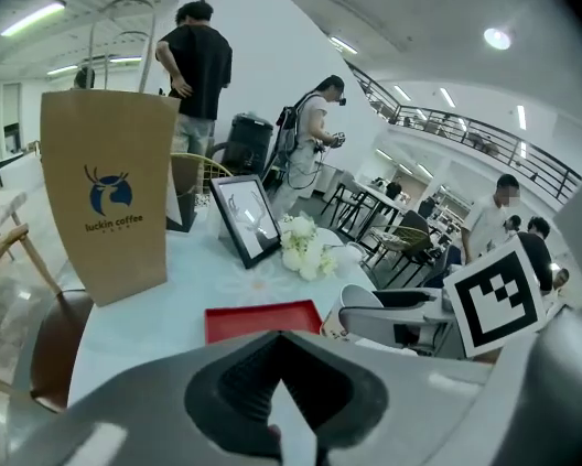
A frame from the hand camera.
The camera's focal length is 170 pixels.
The distance from the camera to the surface at (352, 164) is 10.9 ft.
Measured from the camera, the farther of the surface at (129, 187) and the surface at (353, 226) is the surface at (353, 226).
Between the surface at (368, 270) and the surface at (166, 296), the one that lies farther from the camera is the surface at (368, 270).
The distance from the camera to the surface at (146, 279) is 0.6 ft.
The distance from the camera to the surface at (352, 188) is 7.4 ft.
The distance of the surface at (368, 270) from the surface at (146, 279) is about 6.7 ft.
The distance of the surface at (166, 296) from the surface at (352, 164) is about 12.4 ft.
